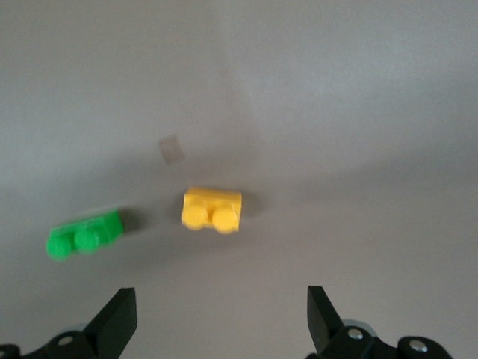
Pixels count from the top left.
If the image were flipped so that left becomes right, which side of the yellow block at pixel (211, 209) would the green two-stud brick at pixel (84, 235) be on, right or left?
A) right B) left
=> A)
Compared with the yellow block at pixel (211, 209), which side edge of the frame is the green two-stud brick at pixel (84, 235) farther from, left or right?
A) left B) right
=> B)
